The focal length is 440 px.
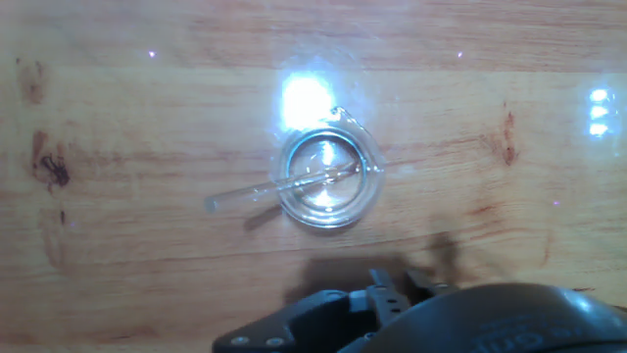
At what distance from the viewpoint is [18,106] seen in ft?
1.442

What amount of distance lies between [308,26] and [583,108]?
0.284m

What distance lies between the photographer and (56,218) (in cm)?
44.2

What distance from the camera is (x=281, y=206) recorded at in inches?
17.39

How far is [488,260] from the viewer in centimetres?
44.4

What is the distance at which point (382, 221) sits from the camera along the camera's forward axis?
0.443 meters

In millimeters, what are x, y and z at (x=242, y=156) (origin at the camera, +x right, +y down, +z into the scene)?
(-77, -22, 441)

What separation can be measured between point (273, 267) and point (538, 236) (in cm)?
26.6

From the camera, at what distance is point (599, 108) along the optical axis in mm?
440

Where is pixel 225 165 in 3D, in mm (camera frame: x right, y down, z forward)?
(-94, -13, 441)

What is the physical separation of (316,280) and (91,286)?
0.224m

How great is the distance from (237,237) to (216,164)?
0.076 metres

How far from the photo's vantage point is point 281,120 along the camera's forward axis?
0.441m

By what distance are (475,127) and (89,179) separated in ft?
1.267

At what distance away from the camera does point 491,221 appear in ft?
1.454

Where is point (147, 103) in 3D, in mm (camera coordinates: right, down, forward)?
(-171, -74, 440)

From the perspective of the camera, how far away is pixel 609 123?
441mm

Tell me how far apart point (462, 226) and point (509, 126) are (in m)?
0.108
